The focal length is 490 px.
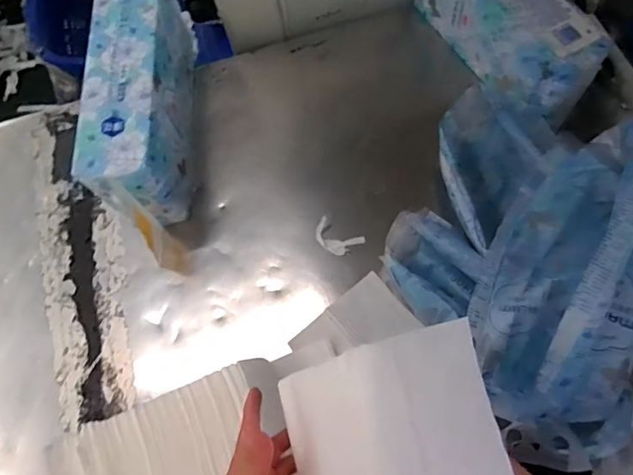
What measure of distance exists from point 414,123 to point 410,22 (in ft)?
0.61

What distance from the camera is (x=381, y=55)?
0.93m

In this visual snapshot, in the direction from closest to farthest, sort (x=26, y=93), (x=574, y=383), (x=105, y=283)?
(x=574, y=383), (x=105, y=283), (x=26, y=93)

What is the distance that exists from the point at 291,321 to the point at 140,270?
0.776 feet

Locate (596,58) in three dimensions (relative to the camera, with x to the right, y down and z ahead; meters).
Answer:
(0.364, -0.233, 0.591)

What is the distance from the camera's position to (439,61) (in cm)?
86.1

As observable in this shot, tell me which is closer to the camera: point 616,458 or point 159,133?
point 616,458

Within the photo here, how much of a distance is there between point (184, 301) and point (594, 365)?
522 millimetres

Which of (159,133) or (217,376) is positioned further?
(159,133)

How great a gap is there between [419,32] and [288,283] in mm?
522

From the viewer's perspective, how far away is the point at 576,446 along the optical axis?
0.53 metres

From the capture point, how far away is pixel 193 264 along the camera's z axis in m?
0.77

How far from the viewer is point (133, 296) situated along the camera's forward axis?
723mm

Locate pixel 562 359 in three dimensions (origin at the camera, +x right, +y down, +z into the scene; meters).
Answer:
(0.248, 0.122, 0.478)

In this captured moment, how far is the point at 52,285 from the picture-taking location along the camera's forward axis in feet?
2.43

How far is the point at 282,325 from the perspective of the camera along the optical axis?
66.9 centimetres

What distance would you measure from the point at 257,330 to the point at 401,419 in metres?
0.41

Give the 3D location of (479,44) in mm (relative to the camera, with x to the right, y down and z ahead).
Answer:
(253, -299, 722)

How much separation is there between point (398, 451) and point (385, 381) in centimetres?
3.8

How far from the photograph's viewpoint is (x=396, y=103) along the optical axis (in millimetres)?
945

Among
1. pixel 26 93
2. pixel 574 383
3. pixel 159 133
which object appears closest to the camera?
pixel 574 383

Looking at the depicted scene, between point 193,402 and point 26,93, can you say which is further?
point 26,93

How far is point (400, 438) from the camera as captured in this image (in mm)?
281
